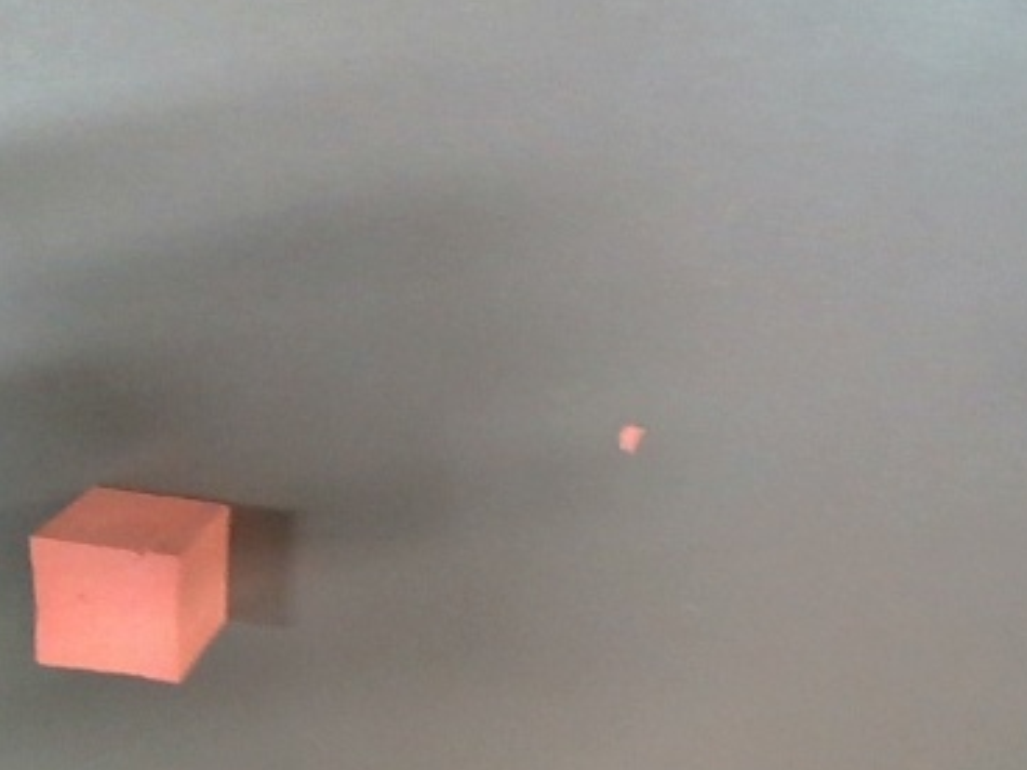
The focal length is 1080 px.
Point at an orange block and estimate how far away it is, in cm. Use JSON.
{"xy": [132, 564], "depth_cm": 42.8}
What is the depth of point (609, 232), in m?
0.43
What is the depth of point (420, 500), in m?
0.48
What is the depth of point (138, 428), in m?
0.47
